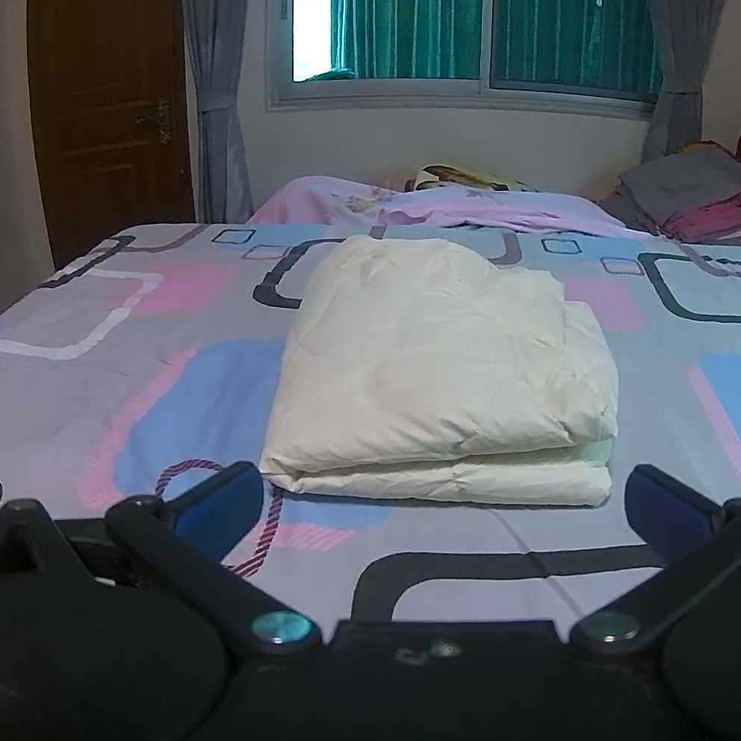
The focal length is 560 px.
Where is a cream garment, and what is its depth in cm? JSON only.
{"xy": [437, 373], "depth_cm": 40.6}
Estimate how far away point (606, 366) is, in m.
0.486
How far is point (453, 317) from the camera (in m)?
0.457
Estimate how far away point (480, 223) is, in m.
1.115
